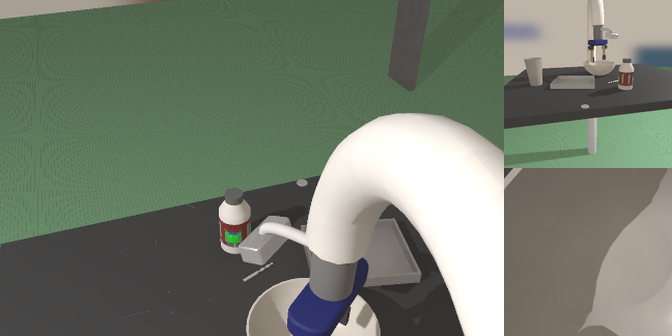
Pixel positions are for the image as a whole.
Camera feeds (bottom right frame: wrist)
the surface at x=595, y=317 or the surface at x=523, y=187 farther away: surface at x=595, y=317
dist the bowl at pixel x=617, y=261 to the surface at x=595, y=311 (centimeters): 4.5
camera range to the bowl at pixel x=617, y=261 (centimeters): 18.5
